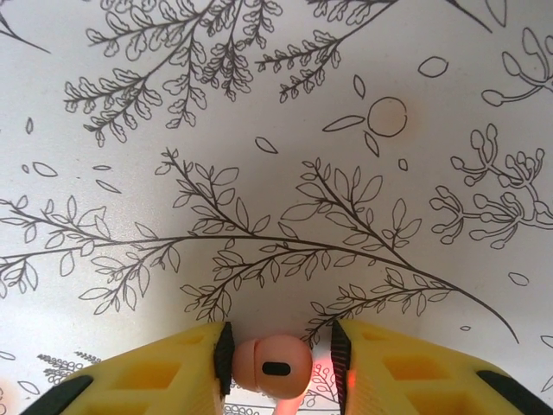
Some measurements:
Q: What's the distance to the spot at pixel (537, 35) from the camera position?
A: ~71 mm
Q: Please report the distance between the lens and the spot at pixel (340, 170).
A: ~79 mm
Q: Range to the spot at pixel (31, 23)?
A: ~66 mm
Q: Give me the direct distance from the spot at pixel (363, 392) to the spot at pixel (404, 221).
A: ~40 mm
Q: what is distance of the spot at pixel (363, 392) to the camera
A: ~65 mm
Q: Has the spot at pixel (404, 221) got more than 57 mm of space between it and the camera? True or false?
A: True
